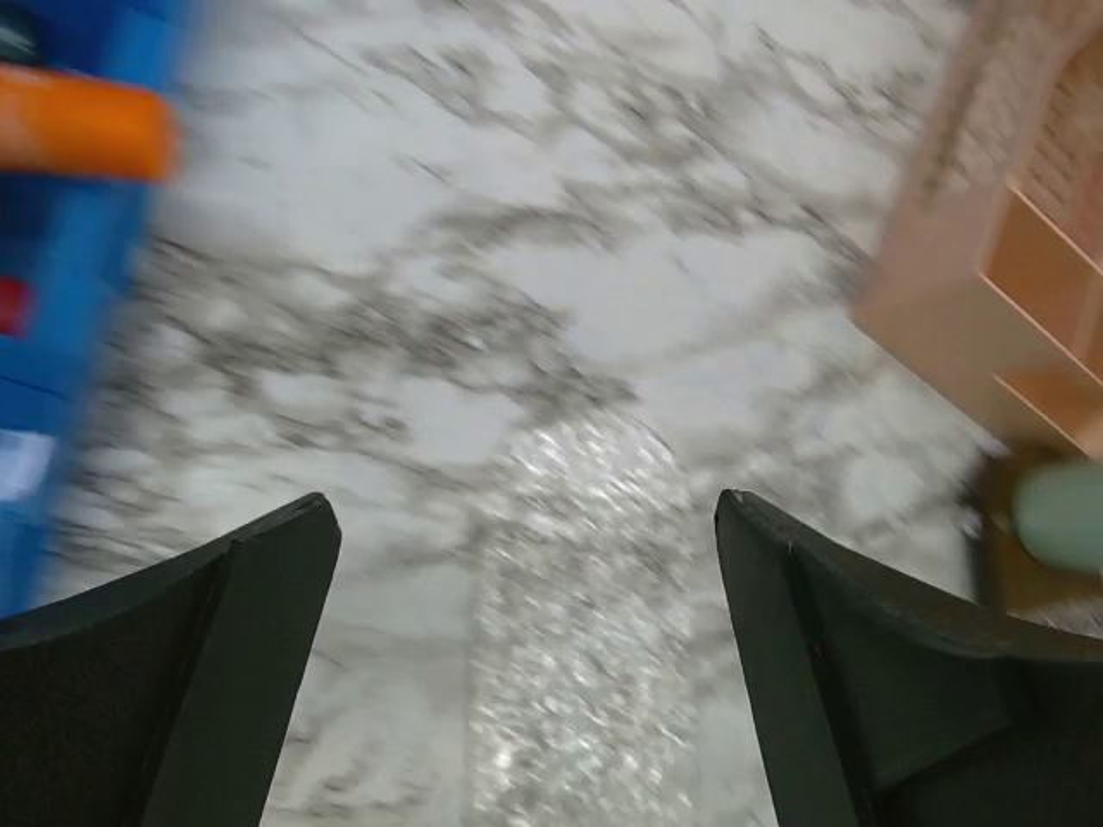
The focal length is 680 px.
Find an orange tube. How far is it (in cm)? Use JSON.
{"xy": [66, 124], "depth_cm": 20.2}
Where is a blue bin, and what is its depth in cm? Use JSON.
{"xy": [71, 233], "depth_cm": 22.2}
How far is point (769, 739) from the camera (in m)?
0.117
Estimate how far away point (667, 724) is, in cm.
33.8
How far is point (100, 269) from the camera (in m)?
0.227
